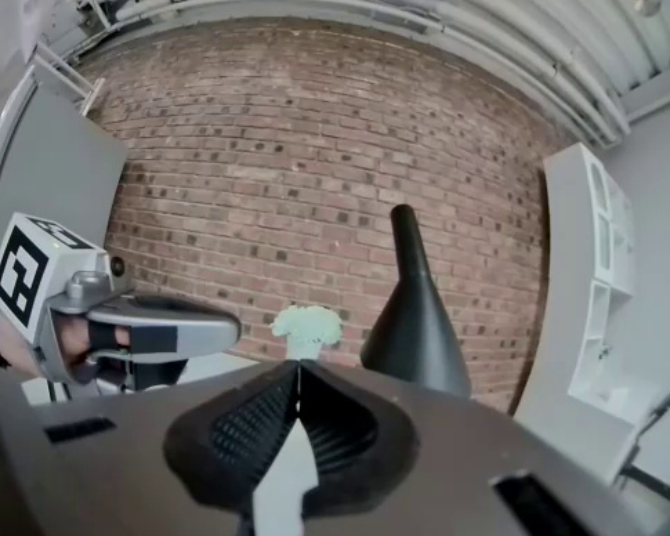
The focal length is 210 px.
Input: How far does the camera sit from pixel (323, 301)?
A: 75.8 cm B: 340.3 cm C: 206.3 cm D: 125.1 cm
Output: A
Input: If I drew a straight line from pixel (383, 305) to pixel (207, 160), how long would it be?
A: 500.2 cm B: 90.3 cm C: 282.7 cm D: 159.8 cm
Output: B
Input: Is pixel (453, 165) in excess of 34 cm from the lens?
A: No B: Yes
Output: B
